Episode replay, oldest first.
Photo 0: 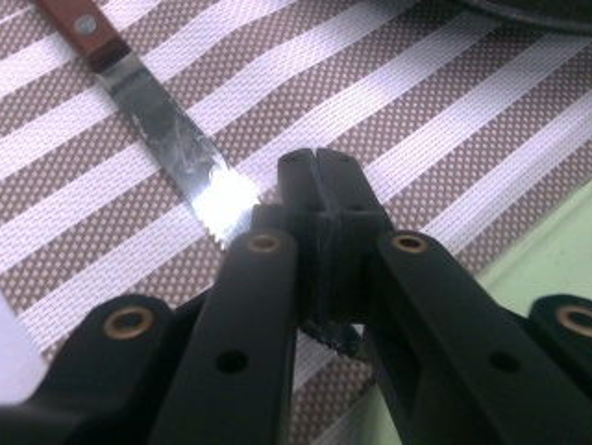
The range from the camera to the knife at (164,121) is 4in.
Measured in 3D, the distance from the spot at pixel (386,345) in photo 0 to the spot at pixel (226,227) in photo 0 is 2in.
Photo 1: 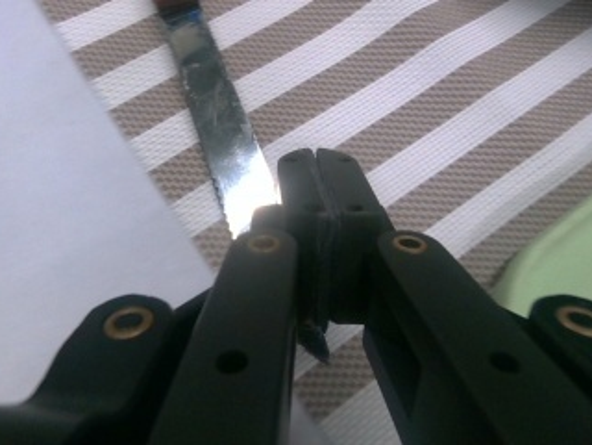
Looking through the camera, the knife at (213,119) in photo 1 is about 5in away.
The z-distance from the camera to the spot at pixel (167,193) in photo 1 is 4in.
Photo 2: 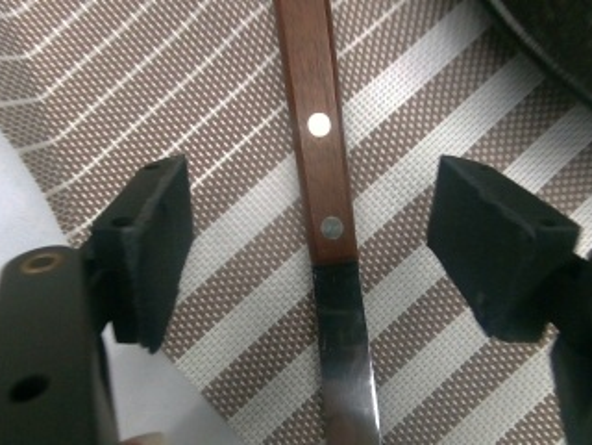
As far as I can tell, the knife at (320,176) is 4in from the camera.
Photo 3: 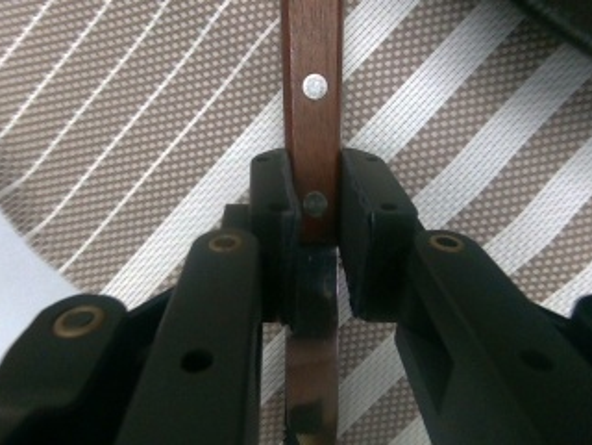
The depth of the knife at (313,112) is 4in.
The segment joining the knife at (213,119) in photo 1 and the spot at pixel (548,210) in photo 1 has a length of 4in.
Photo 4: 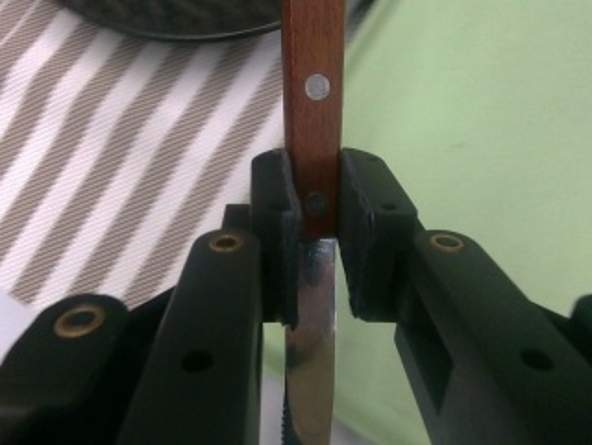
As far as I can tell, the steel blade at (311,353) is 4in from the camera.
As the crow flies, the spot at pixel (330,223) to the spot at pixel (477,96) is 5in.
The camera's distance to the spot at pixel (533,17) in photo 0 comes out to 4in.
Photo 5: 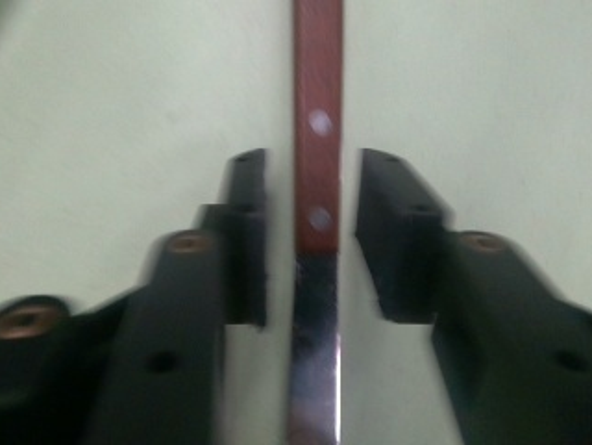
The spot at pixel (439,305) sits 3in from the camera.
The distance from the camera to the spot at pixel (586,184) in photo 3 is 4in.
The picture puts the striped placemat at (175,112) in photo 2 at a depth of 5in.
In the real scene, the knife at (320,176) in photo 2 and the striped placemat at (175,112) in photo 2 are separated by 2in, point to point.
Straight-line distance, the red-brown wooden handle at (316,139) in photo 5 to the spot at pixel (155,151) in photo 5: 2in.
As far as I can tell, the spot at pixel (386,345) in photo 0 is 3in from the camera.
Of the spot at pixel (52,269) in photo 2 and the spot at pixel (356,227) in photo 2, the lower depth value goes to the spot at pixel (52,269) in photo 2.
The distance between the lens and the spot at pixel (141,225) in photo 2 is 3in.
